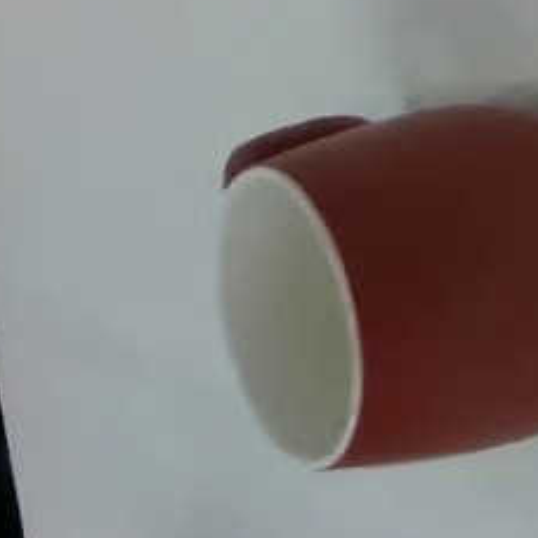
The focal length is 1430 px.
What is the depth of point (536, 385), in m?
0.362
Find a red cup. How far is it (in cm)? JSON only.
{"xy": [435, 281], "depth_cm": 33.7}
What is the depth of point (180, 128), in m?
0.604
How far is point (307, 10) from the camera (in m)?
0.490
